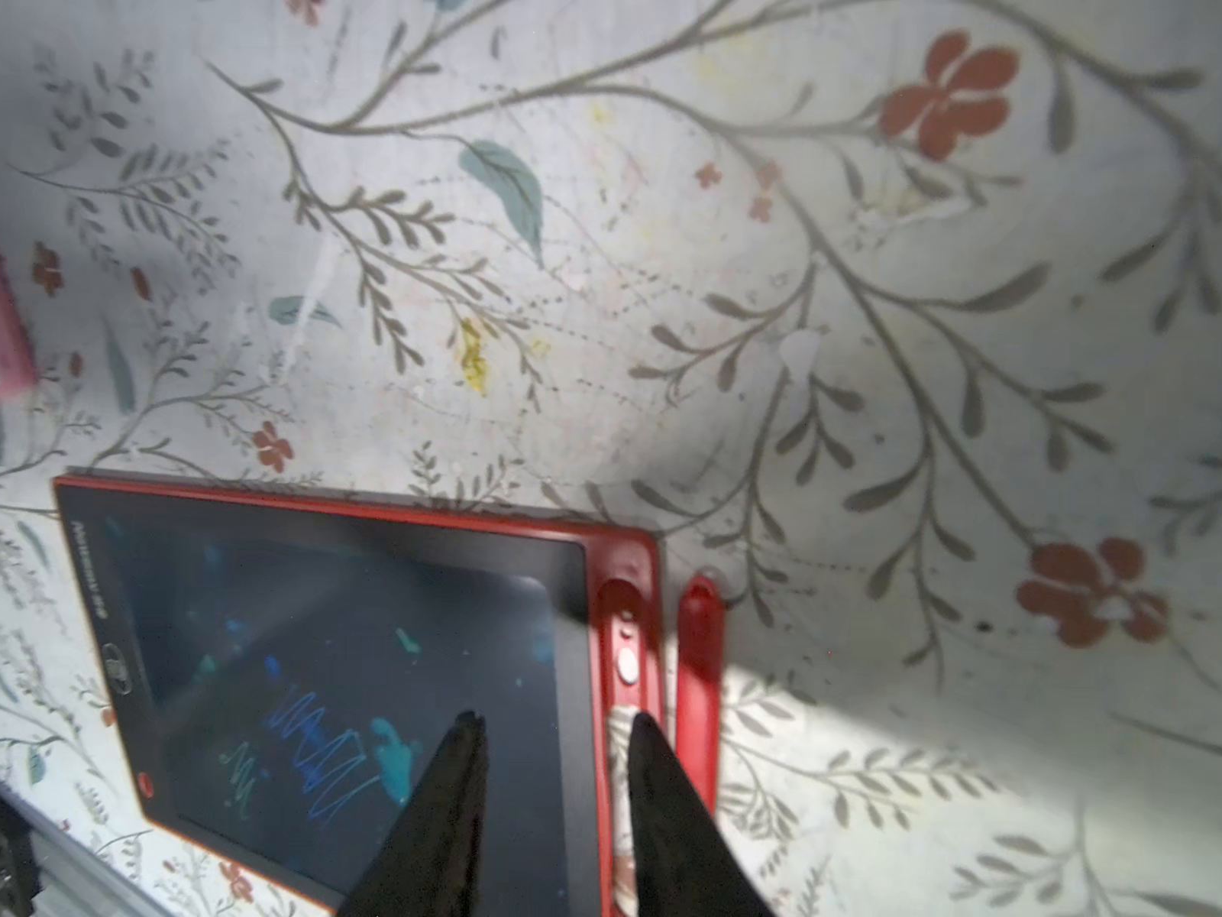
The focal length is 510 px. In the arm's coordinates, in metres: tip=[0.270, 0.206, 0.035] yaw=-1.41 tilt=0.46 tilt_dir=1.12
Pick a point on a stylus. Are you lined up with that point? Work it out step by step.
Stylus: pixel (701, 606)
Where the gripper would land: (600, 671)
Offset right in the image ≈ 0.020 m
Offset up in the image ≈ 0.019 m
Image right, in the arm's axes = (cos(yaw), sin(yaw)) = (cos(-1.41), sin(-1.41)) = (0.160, -0.987)
Image up, in the arm's axes = (-sin(yaw), cos(yaw)) = (0.987, 0.160)
Move = offset right · image right + offset up · image up = 0.020 · (0.160, -0.987) + 0.019 · (0.987, 0.160) = (0.022, -0.017) m
Target = tip + move = (0.270, 0.206) + (0.022, -0.017) = (0.292, 0.189) m
Distance to move = √(0.022² + (-0.017)²) = 0.028 m
Lined up (within 0.02 m)? 0.028 ≥ 0.02, so no
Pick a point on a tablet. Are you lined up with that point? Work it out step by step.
Tablet: pixel (304, 628)
Where the gripper would land: (600, 671)
Offset right in the image ≈ -0.091 m
Offset up in the image ≈ -0.010 m (measured parallel to the ground, though from here the point appears above the landing spot)
Image right, in the arm's axes = (cos(yaw), sin(yaw)) = (cos(-1.41), sin(-1.41)) = (0.160, -0.987)
Image up, in the arm's axes = (-sin(yaw), cos(yaw)) = (0.987, 0.160)
Move = offset right · image right + offset up · image up = -0.091 · (0.160, -0.987) + (-0.010) · (0.987, 0.160) = (-0.024, 0.088) m
Target = tip + move = (0.270, 0.206) + (-0.024, 0.088) = (0.246, 0.294) m
Distance to move = √((-0.024)² + 0.088²) = 0.091 m
Lined up (within 0.02 m)? 0.091 ≥ 0.02, so no
